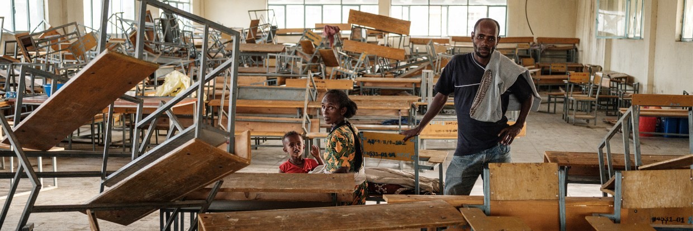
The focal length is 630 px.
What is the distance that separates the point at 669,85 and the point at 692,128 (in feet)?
29.2

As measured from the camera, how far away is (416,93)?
10.2m

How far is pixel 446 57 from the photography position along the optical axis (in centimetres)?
1052

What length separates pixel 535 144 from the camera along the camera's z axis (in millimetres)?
8508

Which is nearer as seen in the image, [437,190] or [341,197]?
[341,197]

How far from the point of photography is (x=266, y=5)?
2219 cm

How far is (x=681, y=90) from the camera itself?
34.5ft

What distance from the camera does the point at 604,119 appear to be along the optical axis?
1114 cm

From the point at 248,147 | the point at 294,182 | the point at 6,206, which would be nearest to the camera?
the point at 248,147

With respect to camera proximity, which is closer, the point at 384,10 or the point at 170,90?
the point at 170,90

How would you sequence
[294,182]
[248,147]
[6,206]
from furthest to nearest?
[294,182] → [6,206] → [248,147]

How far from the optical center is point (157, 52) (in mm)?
10305

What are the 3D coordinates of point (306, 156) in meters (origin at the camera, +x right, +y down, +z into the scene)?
(-0.40, 0.42, 6.37)

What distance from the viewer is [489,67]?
302 centimetres

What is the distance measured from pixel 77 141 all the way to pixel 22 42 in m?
1.61

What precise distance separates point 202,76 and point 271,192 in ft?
2.86

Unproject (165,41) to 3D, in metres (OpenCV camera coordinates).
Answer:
(-3.06, -1.25, 10.62)

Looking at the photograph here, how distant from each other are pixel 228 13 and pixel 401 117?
16.3 m

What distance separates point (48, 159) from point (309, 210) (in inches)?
218

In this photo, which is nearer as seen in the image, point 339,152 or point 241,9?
point 339,152

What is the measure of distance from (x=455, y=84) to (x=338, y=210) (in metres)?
1.01

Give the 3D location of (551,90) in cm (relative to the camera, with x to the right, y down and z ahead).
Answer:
(600, -74, 1844)

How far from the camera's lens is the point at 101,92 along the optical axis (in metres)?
2.14
